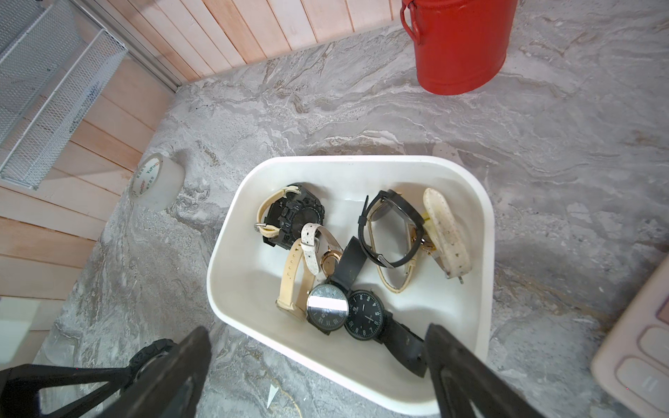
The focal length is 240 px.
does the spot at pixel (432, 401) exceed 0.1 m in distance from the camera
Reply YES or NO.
YES

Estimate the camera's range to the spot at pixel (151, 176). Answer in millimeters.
450 mm

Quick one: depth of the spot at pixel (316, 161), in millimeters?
242 mm

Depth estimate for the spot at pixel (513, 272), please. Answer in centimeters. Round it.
20 cm

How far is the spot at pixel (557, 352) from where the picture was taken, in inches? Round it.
7 in

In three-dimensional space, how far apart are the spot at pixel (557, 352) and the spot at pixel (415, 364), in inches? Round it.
4 in

